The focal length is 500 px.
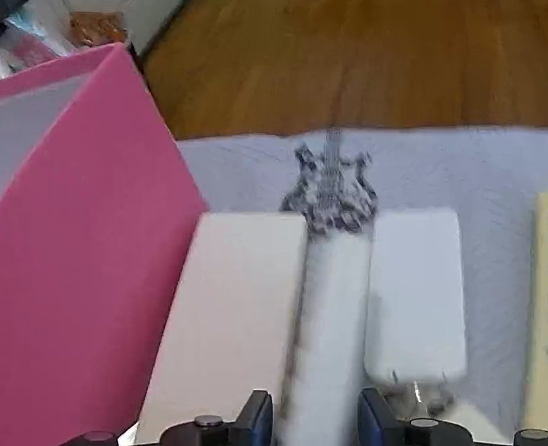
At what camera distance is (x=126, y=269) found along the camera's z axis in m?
0.194

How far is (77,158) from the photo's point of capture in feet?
0.550

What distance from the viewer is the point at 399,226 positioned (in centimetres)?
21.8

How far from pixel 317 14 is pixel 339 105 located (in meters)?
0.580

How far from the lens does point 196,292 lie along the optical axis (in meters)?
0.202

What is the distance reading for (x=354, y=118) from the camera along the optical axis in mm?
1289

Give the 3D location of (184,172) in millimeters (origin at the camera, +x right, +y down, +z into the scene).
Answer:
(-42, -24, 237)

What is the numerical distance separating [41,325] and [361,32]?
1602 mm

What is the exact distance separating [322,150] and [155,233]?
108mm

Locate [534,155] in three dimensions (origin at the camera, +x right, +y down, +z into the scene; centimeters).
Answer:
(12.9, -3.7, 22.8)

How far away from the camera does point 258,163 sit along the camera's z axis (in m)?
0.283

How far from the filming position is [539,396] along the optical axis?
0.458 feet

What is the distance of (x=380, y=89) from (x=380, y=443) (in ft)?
4.372

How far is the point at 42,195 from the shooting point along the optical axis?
15.2 cm

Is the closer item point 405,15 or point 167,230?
point 167,230

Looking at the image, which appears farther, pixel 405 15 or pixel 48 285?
pixel 405 15

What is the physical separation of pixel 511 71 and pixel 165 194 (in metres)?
1.303

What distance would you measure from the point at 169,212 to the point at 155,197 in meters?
0.013

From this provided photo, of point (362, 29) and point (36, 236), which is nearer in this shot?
point (36, 236)

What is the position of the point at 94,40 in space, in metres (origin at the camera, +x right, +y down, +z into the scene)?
(-0.580, -0.599, 1.488)

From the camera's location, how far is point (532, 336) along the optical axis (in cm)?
15.8

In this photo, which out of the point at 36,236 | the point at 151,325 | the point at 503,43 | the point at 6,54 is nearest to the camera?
the point at 36,236

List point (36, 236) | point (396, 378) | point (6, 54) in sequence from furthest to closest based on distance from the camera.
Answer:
point (6, 54)
point (396, 378)
point (36, 236)
